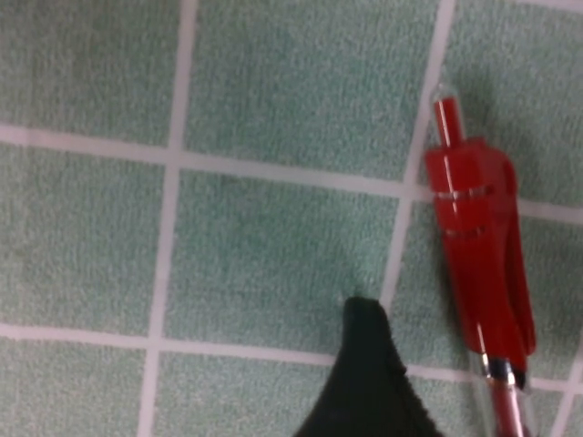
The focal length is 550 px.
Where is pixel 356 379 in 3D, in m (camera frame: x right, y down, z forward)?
(0.010, 0.022, 0.080)

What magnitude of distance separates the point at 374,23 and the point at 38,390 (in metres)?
0.099

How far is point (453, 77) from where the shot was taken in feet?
0.360

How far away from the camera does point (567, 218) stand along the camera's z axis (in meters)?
0.119

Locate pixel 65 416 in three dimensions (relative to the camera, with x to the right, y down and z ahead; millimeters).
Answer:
(-46, 39, 115)

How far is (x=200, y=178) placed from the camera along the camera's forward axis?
10.8cm

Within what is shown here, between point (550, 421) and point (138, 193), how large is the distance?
0.355ft

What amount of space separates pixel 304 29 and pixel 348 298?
55 mm

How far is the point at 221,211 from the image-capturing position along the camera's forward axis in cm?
11.0

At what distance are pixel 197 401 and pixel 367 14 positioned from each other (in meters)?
0.086

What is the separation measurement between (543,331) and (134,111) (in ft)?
0.327

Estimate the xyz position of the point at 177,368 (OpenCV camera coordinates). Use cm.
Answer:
(-2.3, 3.0, 11.6)

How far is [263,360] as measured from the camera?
0.119 meters

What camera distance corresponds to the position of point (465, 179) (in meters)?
0.105

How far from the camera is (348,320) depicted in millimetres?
104

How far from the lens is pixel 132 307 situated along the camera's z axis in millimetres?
112

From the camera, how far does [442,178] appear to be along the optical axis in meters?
0.107

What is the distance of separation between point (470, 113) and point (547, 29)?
0.021 m
